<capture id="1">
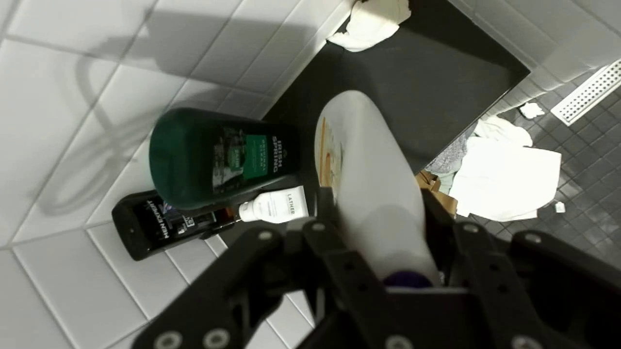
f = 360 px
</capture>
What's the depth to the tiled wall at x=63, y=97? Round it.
10 in.
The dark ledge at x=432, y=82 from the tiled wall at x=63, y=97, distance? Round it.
15 in.
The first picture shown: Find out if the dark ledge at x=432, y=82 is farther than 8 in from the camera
Yep.
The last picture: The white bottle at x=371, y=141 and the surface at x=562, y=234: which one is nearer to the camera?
The white bottle at x=371, y=141.
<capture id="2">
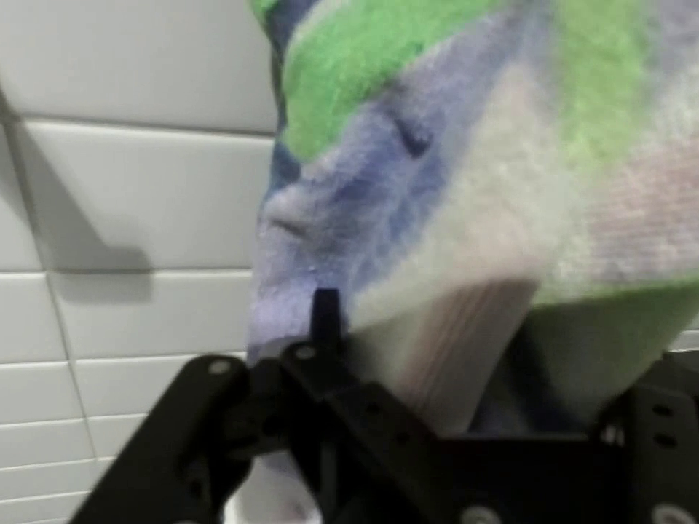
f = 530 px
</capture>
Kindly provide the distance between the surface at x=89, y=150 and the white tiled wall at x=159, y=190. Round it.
1 in.
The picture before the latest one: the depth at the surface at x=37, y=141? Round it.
11 in.
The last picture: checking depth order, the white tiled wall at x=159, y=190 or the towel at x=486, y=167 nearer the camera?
The towel.
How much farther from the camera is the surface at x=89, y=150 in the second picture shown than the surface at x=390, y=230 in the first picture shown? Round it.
2 in.
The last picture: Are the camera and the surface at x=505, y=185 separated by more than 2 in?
Yep.
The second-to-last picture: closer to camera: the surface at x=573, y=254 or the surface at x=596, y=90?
The surface at x=573, y=254.
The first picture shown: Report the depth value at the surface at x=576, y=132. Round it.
46 in.
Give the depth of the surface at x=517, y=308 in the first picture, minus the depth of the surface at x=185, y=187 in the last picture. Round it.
-5 in.
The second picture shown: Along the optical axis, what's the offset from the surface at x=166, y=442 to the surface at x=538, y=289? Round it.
1 in.
